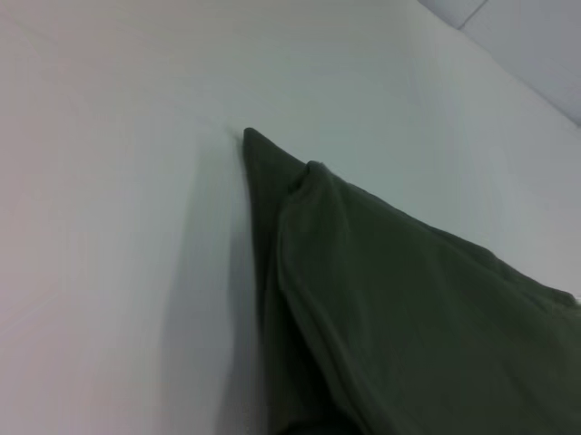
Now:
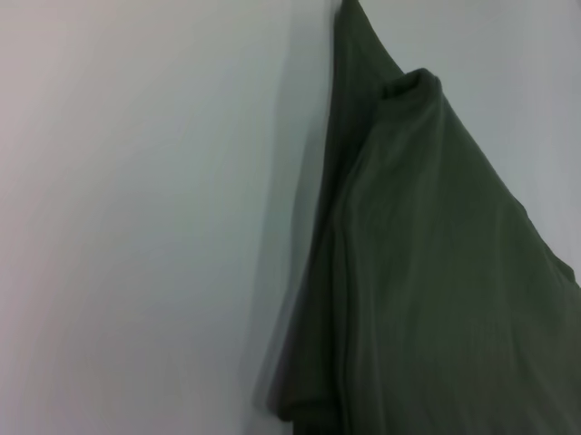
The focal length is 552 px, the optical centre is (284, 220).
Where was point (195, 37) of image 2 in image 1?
[87, 384]
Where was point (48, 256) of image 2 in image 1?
out of view
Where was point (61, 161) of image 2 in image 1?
out of view
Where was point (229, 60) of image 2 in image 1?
[131, 385]
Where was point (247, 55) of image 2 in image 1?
[152, 366]
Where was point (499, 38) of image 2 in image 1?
[445, 171]
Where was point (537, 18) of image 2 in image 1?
[483, 125]
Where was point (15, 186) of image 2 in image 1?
out of view
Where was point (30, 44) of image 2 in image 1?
out of view
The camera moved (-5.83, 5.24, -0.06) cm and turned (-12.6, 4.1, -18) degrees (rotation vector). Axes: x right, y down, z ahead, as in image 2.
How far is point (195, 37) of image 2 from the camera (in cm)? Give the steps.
Same point in image 1: (87, 384)
Lens distortion: small
Without the rotation = (87, 384) rotated by (12.6, -4.1, 18) degrees = (25, 189)
Shift in x = 25 − 195 = -170 px
Pixels from centre = 25 − 284 = -259 px
Depth = (focal length × move right − pixels from centre × move ahead) ÷ shift = (552 × (-5.83) − (-259) × (-0.06)) ÷ (-170) = (-3218.16 − 15.54) ÷ (-170) = -3233.7 ÷ (-170) = 19.0 cm
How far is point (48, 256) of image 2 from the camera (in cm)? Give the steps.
Same point in image 1: out of view, so can't triangulate
Depth by eye ≈ 13.5 cm
